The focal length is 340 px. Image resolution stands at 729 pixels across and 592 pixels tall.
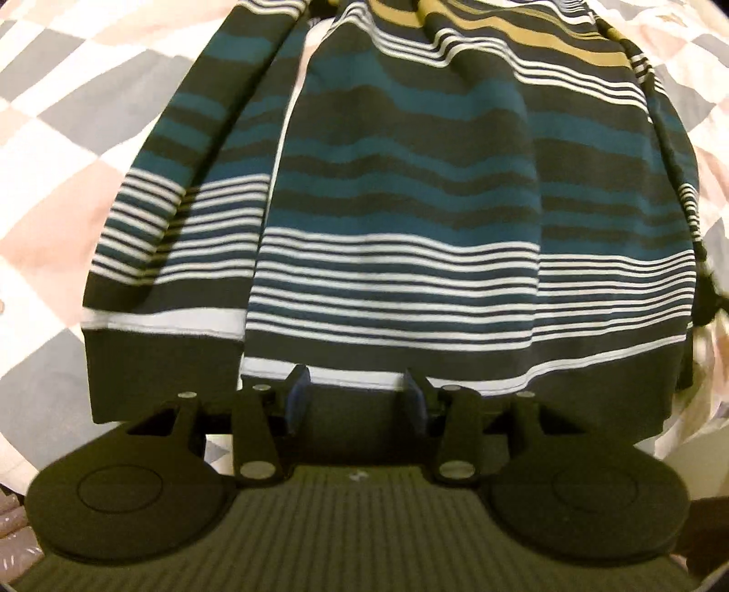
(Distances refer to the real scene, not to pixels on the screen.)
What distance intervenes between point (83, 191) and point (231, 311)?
0.538ft

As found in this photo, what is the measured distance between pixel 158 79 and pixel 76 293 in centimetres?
17.8

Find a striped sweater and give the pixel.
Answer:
[401,191]

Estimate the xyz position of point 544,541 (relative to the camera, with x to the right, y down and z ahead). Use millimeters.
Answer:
(29, 40, 37)

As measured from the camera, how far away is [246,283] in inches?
7.12

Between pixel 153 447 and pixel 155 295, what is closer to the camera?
pixel 153 447

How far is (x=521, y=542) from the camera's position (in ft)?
0.127

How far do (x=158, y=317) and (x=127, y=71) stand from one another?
0.750 feet

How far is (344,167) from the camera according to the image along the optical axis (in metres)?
0.188

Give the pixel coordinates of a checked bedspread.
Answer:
(55, 150)

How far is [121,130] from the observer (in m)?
0.193

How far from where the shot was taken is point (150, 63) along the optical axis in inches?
7.87

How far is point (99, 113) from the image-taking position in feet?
0.636

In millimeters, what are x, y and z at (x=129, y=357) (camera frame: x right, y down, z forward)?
(-140, 39, 169)

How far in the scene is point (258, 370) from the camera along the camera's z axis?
170 millimetres

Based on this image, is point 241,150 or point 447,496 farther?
point 241,150

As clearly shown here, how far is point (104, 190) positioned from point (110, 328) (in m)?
0.102

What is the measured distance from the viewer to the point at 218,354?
0.580 feet
